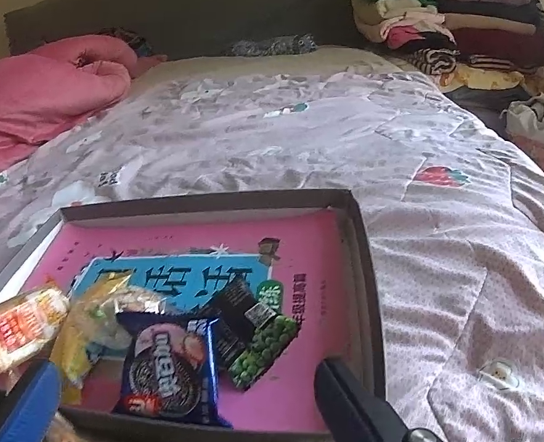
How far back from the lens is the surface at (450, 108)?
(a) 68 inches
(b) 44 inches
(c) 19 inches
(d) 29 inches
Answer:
(d) 29 inches
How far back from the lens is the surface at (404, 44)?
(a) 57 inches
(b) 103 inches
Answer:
(a) 57 inches
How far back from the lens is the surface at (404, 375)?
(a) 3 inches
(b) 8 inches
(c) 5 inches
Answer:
(b) 8 inches
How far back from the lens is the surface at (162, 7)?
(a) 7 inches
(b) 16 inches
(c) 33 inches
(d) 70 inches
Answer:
(d) 70 inches
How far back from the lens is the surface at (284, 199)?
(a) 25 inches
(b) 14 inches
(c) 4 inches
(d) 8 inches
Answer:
(b) 14 inches
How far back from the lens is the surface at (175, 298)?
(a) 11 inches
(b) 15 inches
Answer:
(a) 11 inches
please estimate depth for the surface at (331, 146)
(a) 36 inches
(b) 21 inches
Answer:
(b) 21 inches
